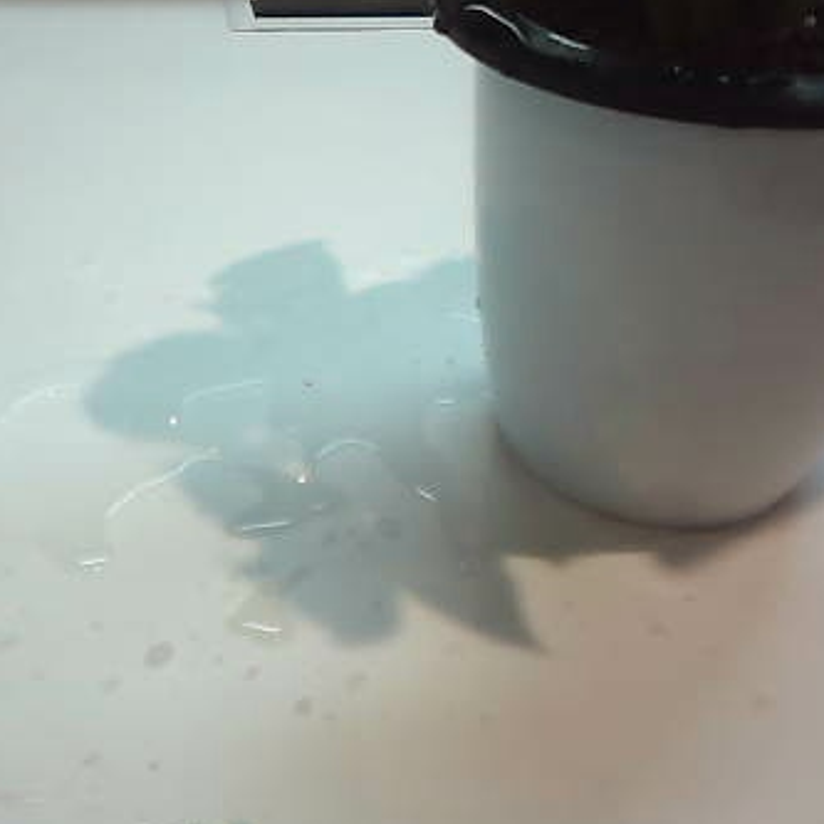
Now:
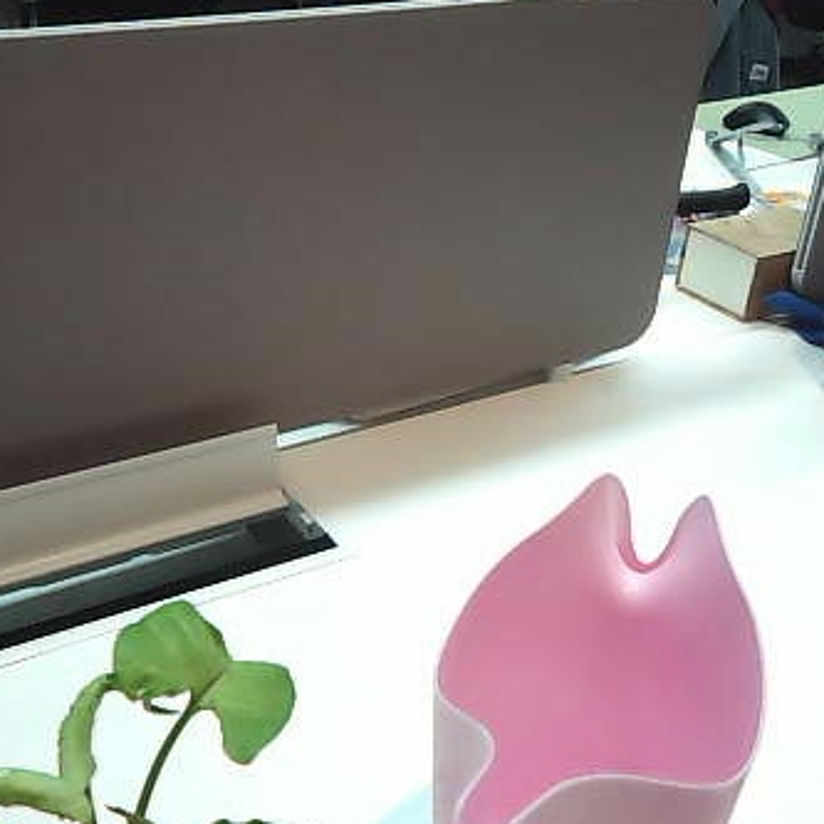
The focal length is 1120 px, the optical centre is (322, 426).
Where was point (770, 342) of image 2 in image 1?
out of view
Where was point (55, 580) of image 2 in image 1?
out of view
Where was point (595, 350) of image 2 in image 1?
out of view
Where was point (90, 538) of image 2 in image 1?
out of view
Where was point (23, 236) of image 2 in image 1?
out of view
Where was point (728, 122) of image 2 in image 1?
out of view
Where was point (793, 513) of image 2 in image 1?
out of view
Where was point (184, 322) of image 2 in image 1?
out of view
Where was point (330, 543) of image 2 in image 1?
out of view
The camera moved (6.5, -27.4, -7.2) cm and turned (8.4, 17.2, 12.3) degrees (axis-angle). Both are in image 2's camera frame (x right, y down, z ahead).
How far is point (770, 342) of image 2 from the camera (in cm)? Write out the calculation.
Match in image 1: out of view, so can't triangulate
Estimated depth: about 115.5 cm
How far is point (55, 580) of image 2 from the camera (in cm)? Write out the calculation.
Match in image 1: out of view, so can't triangulate
Estimated depth: about 79.1 cm
